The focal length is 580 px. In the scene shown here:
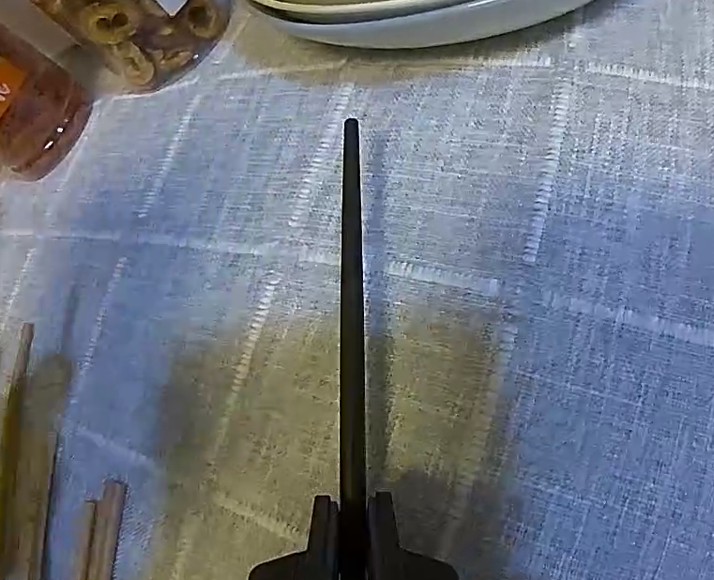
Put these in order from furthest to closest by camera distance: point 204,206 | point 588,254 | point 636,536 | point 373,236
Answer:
point 204,206 → point 373,236 → point 588,254 → point 636,536

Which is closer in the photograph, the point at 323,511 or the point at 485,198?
the point at 323,511

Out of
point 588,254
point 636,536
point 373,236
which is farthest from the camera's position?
point 373,236

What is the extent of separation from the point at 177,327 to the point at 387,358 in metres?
0.073

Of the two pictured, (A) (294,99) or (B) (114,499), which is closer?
(B) (114,499)

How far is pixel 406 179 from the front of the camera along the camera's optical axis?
6.27 inches

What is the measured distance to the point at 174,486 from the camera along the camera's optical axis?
15.5cm

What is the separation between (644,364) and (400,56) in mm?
123

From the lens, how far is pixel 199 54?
0.230m

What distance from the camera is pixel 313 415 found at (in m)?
0.144

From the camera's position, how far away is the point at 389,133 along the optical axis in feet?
0.552

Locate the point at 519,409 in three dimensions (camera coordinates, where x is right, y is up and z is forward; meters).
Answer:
(0.036, -0.026, 0.123)

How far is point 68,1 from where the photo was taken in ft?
0.629

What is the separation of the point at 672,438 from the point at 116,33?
0.238m

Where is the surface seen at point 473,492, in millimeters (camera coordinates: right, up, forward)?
(26, -44, 120)

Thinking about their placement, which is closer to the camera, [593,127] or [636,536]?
[636,536]

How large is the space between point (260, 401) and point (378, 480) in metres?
0.041

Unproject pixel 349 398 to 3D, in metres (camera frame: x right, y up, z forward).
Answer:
(-0.002, -0.025, 0.133)

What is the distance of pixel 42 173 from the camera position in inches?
10.05

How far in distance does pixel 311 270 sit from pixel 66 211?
0.139 m

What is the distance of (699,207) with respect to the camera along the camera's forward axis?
12.1 centimetres

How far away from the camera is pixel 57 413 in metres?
0.188

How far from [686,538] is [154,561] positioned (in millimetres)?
142
